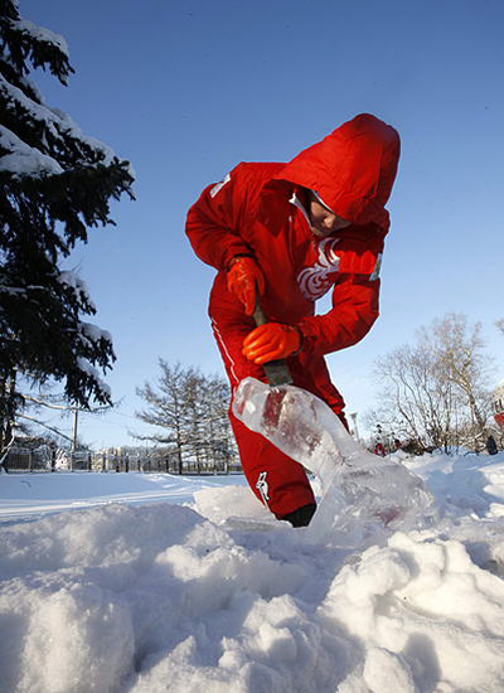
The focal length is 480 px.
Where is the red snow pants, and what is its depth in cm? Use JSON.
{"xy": [252, 445], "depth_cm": 170.0}
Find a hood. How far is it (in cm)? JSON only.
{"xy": [350, 169], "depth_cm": 132.8}
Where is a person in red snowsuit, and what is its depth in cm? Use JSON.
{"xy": [292, 272], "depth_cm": 171.2}
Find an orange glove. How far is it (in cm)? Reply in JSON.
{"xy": [271, 343], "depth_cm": 140.6}
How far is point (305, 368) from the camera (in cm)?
184.6
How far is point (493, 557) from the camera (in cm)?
88.1
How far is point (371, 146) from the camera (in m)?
1.325
